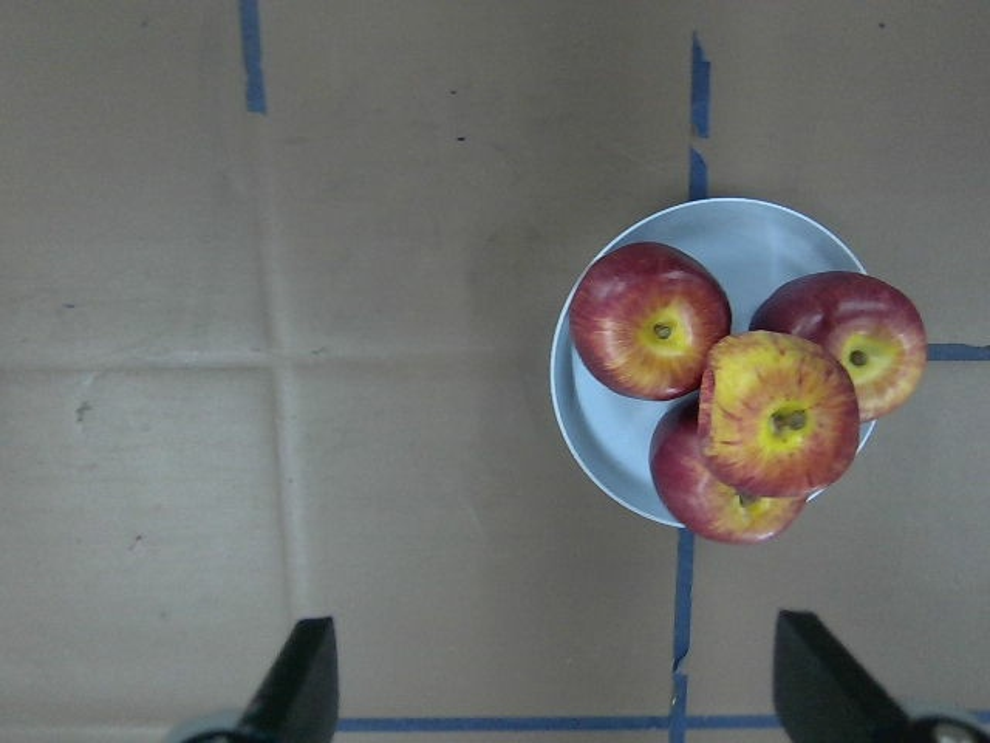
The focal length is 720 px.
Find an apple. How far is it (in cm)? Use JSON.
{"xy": [652, 313], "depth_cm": 33.1}
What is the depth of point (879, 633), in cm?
44.4
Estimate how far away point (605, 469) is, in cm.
40.6
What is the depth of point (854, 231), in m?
0.393
